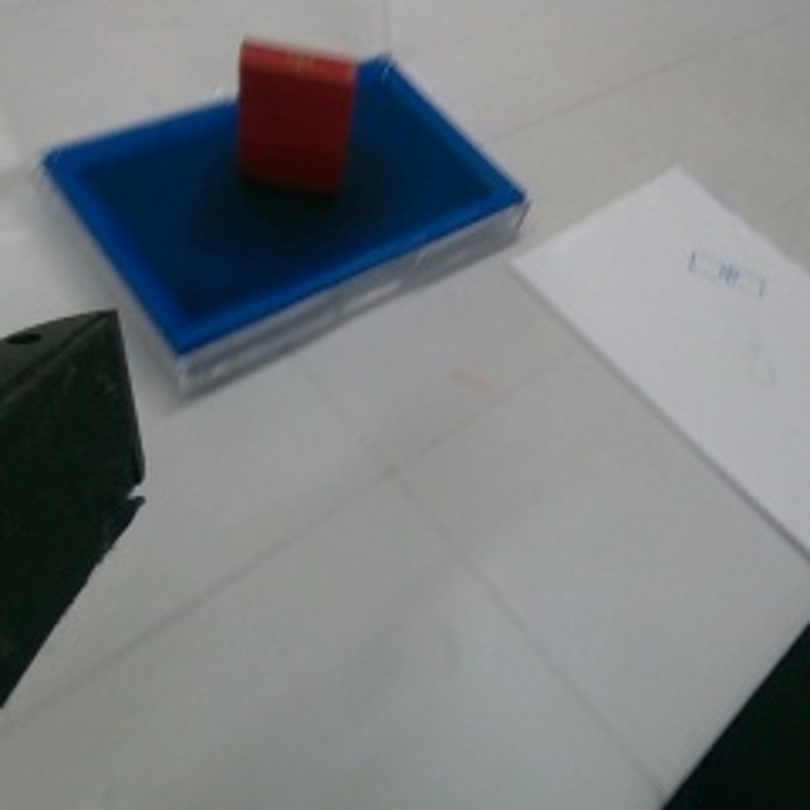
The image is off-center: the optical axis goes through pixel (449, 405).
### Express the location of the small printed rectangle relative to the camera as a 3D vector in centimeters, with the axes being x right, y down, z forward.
(10.2, -5.3, 28.3)

